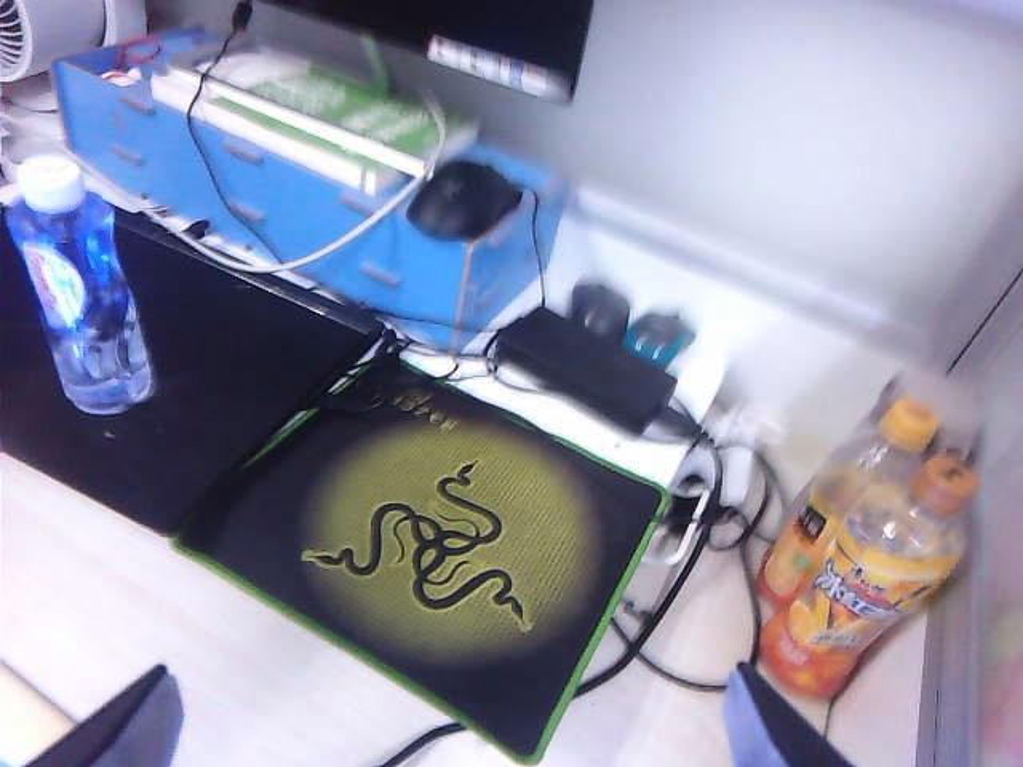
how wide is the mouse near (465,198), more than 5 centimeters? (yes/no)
yes
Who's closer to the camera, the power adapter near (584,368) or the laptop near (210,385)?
The laptop.
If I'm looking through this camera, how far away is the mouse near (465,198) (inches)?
24.3 inches from the camera.
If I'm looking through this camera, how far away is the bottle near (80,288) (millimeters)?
Looks like 446 millimeters.
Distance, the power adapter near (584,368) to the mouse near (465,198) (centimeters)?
About 18.0 centimeters apart.
